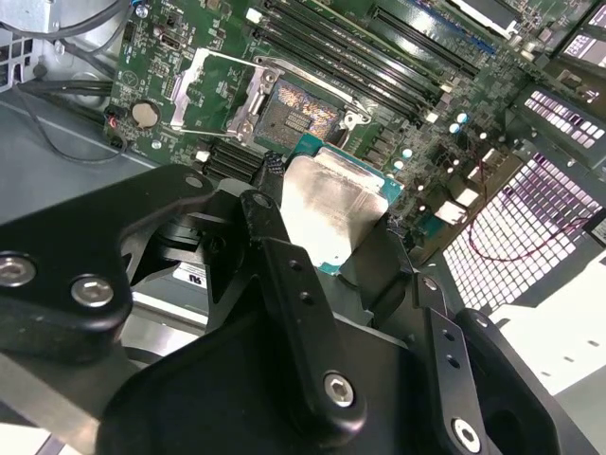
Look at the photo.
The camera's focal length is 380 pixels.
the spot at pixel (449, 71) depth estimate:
27.8 centimetres
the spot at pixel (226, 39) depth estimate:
27.2 centimetres
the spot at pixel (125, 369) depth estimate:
6.1 centimetres
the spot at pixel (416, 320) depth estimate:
9.9 centimetres
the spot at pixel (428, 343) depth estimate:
8.7 centimetres
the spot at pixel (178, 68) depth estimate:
28.5 centimetres
